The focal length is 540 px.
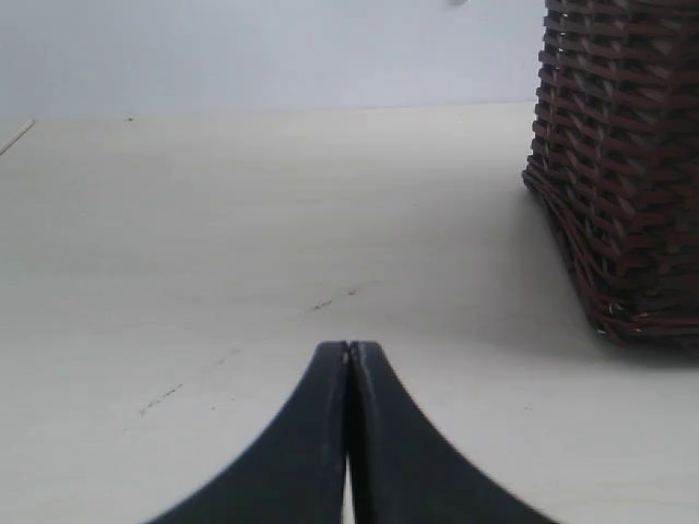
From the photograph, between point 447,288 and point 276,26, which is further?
point 276,26

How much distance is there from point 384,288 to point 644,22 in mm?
221

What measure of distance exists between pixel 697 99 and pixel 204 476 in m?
0.314

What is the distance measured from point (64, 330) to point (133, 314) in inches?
1.72

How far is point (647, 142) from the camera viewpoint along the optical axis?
0.296 m

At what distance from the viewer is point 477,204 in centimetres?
47.4

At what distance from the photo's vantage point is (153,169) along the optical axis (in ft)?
1.801

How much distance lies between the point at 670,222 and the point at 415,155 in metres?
0.284

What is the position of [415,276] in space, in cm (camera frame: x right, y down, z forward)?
(5.0, 2.9, 39.5)

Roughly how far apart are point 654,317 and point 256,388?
24.2 centimetres

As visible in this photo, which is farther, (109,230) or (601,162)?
(109,230)

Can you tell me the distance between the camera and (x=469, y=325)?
0.352 metres

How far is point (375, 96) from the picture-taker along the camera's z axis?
2.150 feet

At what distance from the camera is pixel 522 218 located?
1.488 feet

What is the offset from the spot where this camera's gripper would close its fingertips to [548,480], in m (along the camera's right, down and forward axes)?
(0.096, 0.086, 0.144)

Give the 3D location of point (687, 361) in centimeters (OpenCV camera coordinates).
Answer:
(20.2, 7.4, 32.2)

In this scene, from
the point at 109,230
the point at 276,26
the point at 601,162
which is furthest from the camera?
the point at 276,26

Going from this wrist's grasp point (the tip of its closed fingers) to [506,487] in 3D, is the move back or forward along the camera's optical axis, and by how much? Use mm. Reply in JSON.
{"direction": "forward", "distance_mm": 142}

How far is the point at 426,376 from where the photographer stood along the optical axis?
1.045 ft

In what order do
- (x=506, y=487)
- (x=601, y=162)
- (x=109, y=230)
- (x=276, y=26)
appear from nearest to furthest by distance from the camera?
(x=506, y=487), (x=601, y=162), (x=109, y=230), (x=276, y=26)

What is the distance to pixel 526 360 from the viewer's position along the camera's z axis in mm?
326

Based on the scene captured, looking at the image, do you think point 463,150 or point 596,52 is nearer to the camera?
point 596,52

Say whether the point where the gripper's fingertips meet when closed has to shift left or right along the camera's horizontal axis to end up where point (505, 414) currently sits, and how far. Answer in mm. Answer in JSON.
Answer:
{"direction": "right", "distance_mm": 84}

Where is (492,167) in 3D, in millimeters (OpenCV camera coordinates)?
(142, -69, 530)

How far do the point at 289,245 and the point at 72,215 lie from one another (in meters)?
0.205

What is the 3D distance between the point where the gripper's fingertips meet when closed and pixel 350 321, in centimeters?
24.0

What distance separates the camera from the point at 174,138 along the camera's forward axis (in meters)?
0.612
